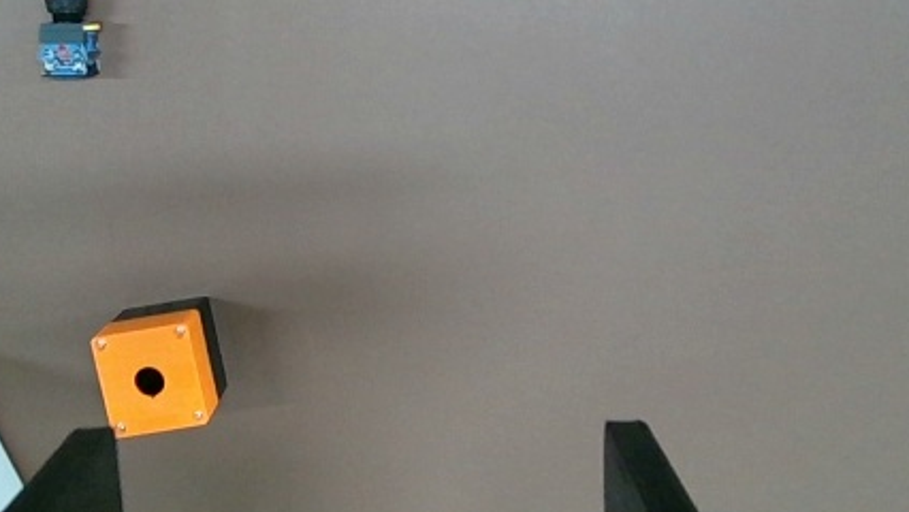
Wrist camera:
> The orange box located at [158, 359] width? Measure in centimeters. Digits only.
8.7
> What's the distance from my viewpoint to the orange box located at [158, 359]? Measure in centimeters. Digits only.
58.7
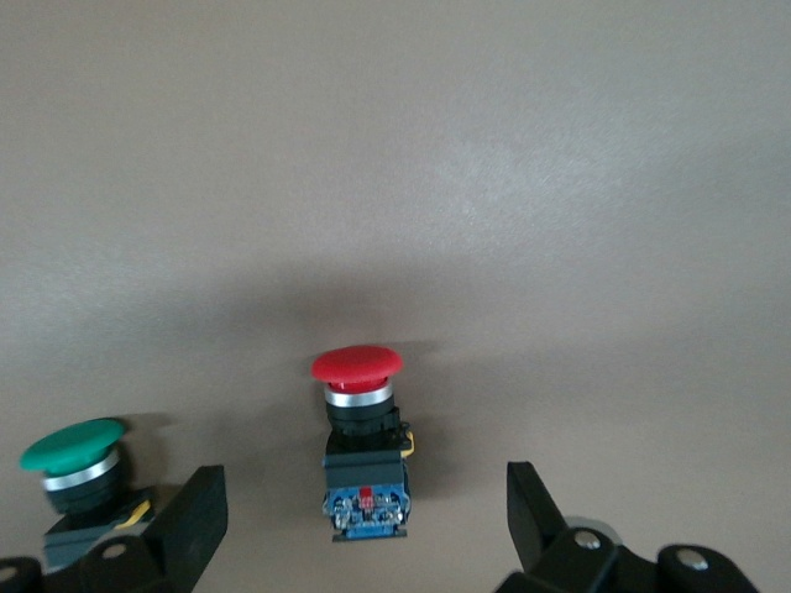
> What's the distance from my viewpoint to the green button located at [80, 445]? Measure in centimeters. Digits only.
20.3
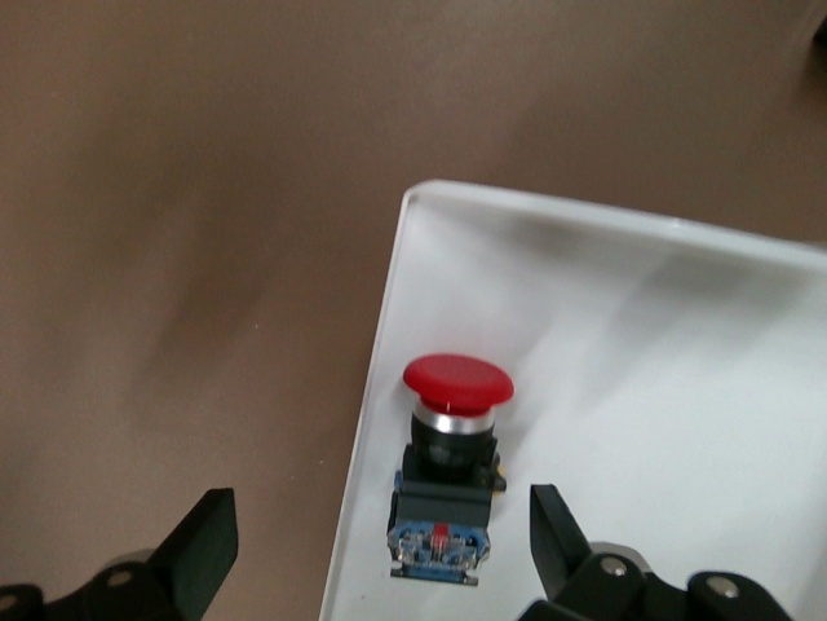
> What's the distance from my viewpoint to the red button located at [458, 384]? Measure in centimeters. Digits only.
17.5
